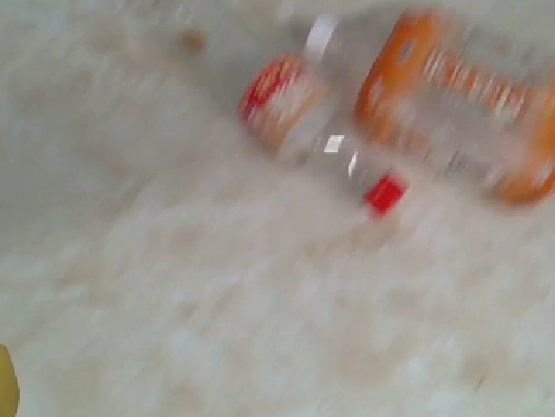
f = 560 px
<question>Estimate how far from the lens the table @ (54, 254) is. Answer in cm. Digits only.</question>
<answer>40.7</answer>
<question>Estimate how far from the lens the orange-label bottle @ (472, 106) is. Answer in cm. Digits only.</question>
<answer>35.2</answer>
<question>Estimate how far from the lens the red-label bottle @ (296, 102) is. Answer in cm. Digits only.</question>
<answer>37.4</answer>
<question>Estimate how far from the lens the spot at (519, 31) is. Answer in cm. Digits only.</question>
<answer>45.9</answer>
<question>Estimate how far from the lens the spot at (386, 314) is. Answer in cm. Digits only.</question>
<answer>39.0</answer>
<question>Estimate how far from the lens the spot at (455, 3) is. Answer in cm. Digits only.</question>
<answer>46.8</answer>
